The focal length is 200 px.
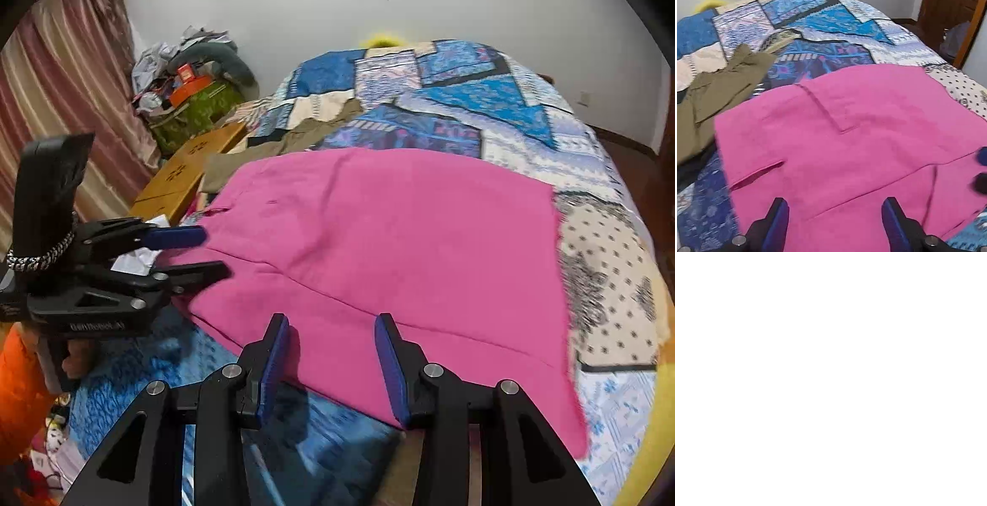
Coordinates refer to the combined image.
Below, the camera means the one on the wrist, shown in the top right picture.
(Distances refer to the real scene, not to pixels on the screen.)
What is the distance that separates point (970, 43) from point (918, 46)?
103.1cm

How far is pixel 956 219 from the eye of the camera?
0.335ft

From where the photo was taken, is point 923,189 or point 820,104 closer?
point 923,189

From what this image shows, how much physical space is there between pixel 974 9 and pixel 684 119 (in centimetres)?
224.5

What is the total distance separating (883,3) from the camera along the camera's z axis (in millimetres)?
1796

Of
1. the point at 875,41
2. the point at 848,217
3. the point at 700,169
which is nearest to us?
the point at 848,217

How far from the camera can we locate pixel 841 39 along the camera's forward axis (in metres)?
0.361

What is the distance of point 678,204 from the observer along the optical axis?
0.217m

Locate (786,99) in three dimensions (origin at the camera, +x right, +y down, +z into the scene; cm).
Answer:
(-4.5, -2.6, 18.9)

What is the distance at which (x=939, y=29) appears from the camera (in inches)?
71.57

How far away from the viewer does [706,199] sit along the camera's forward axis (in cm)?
15.5

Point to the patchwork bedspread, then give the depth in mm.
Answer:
(802, 18), 559 mm

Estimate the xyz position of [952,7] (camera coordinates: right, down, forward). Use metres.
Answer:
(1.234, -1.301, 1.514)

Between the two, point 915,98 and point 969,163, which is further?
point 915,98

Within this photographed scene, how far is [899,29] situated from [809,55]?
0.358 m

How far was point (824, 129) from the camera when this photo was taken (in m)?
0.162

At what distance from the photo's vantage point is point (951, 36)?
148.6 centimetres

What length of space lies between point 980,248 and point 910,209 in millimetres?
58
